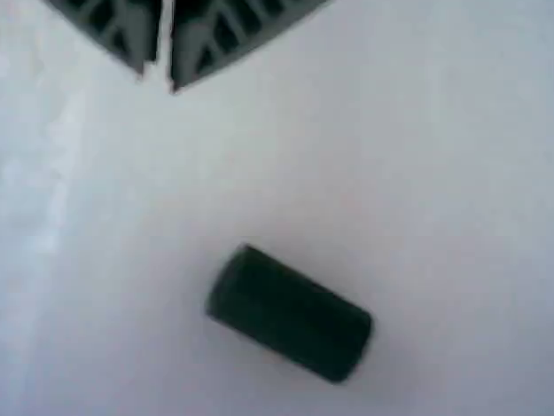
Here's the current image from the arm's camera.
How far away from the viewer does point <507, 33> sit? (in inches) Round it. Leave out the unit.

8

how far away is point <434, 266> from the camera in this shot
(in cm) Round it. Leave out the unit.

22

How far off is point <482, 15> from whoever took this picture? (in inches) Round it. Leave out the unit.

8

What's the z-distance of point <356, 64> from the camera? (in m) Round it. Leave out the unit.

0.21

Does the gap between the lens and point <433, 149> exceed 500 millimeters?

No

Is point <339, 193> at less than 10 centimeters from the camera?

No

